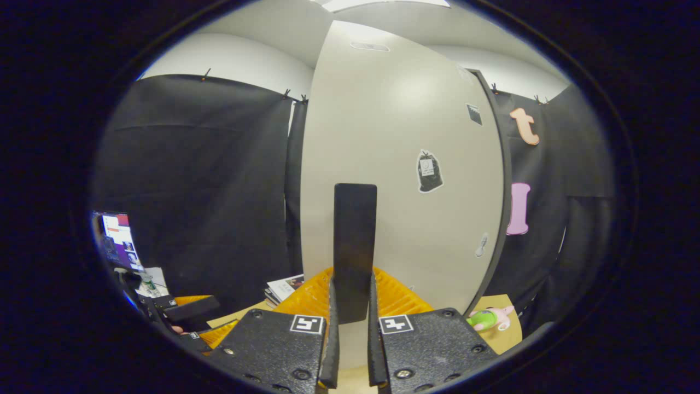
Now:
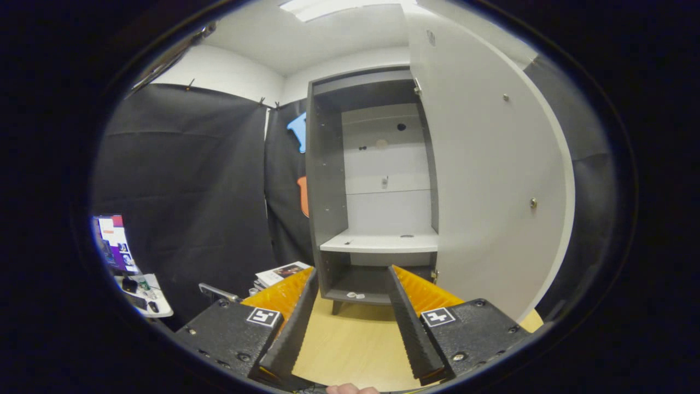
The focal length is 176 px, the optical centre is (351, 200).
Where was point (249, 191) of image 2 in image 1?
[267, 190]
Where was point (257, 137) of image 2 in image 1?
[280, 132]
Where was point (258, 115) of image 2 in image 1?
[282, 108]
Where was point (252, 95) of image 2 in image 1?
[276, 86]
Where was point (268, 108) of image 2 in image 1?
[293, 101]
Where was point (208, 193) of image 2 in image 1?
[222, 191]
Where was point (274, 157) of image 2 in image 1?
[297, 155]
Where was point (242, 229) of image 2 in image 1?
[257, 229]
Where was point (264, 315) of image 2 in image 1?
on the gripper
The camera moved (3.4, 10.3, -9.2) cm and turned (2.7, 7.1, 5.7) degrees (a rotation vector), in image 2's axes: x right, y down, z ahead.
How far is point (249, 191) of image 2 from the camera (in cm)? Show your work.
Match in image 1: (267, 190)
Lens distortion: too large to triangulate
Depth by eye ≈ 104.6 cm
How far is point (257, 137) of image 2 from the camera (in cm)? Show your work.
Match in image 1: (280, 132)
Lens distortion: too large to triangulate
Depth by eye ≈ 109.0 cm
